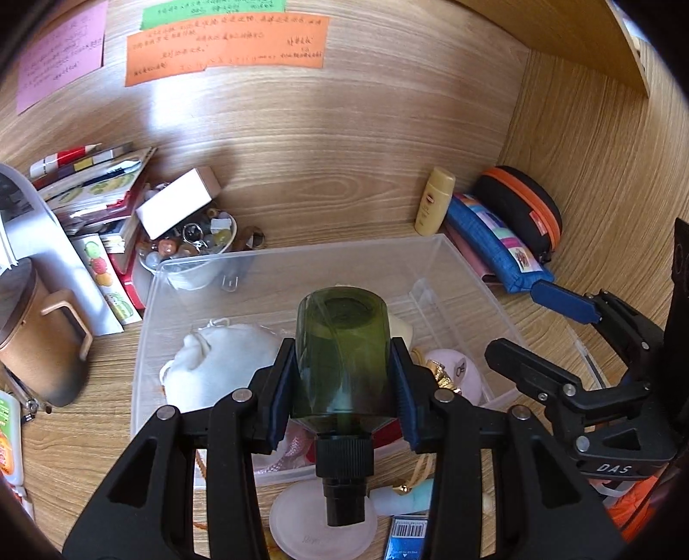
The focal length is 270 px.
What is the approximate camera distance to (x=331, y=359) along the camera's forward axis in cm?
8.9

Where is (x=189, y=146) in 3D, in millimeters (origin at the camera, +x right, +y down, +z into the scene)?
(-164, -140, 221)

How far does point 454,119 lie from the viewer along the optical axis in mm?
301

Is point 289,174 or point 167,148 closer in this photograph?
point 167,148

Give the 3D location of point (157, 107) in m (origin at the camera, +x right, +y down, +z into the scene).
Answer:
(-0.188, -0.173, 0.174)

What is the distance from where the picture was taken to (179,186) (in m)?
0.19

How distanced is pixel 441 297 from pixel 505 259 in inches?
4.07

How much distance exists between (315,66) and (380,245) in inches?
7.97

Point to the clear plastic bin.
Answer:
(474,276)

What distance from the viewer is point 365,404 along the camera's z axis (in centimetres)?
8.1

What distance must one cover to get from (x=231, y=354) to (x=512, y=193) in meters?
0.37

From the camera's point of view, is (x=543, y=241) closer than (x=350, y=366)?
No

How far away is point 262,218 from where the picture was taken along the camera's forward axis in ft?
1.03

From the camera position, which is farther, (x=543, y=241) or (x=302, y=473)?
(x=543, y=241)

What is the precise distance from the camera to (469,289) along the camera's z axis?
0.21 m

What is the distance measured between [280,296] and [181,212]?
0.12 m

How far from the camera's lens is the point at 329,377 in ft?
0.28

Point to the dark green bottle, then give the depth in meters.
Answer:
(342, 345), 0.092 meters

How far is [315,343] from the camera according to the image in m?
0.09
